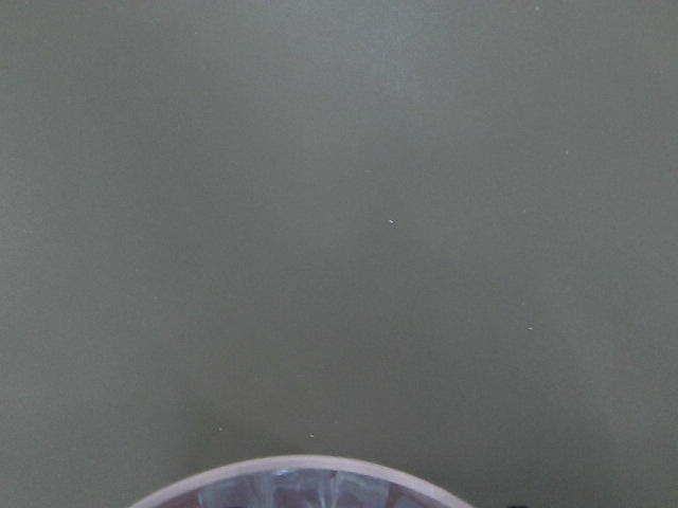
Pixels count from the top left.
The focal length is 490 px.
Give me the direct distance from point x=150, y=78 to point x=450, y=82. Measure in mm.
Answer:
171 millimetres.
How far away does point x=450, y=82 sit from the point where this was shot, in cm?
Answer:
28.6 centimetres.
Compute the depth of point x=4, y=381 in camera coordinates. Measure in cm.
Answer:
24.4 centimetres.
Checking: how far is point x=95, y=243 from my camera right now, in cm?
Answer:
25.9 centimetres.
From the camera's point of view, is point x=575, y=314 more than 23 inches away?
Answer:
No.
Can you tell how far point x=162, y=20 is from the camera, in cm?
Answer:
28.6 centimetres.
